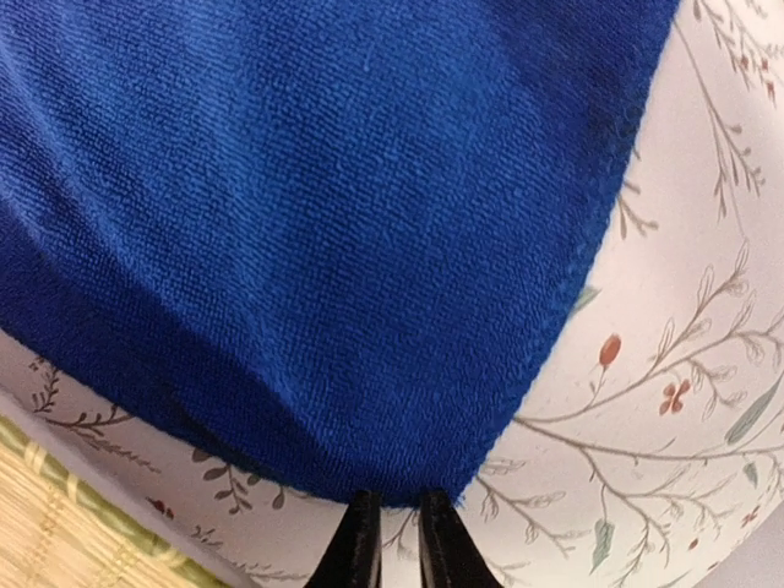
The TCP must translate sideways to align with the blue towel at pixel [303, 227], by 1.8 centimetres to the left.
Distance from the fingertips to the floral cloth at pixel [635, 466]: 7.3 centimetres.
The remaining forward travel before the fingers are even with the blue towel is 1.1 centimetres.
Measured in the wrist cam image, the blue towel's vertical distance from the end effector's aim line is 6.6 centimetres up.
